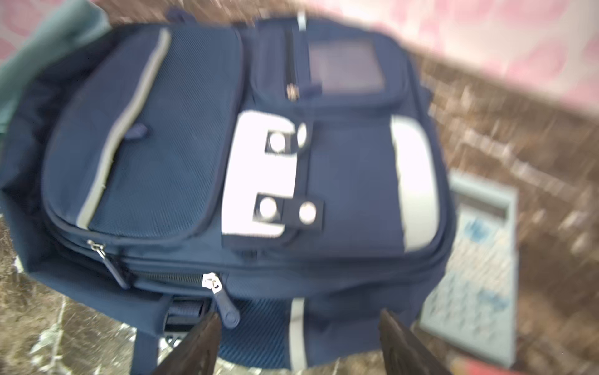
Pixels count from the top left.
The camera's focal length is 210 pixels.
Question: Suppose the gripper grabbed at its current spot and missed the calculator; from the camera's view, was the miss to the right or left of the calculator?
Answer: Left.

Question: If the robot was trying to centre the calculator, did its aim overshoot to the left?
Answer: Yes.

